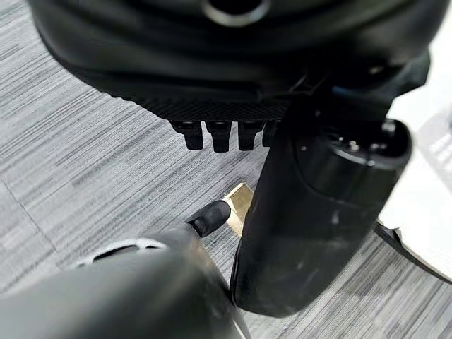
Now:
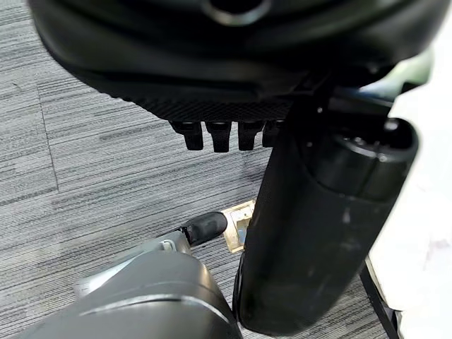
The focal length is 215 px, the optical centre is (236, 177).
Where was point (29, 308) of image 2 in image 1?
out of view
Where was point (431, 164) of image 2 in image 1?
hidden
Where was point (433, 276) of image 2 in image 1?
[410, 190]
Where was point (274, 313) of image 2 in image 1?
on the gripper
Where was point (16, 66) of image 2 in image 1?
out of view
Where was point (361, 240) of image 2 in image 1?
on the gripper
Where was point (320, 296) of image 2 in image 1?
on the gripper
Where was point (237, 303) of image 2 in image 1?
on the gripper
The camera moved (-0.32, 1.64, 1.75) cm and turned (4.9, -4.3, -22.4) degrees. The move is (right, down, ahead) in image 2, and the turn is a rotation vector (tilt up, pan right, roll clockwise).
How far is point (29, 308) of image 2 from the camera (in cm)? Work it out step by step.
Same point in image 1: out of view, so can't triangulate
Depth by eye ≈ 49.1 cm
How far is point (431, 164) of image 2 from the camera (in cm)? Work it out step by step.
Same point in image 1: hidden, so can't triangulate
Depth by eye ≈ 26.3 cm
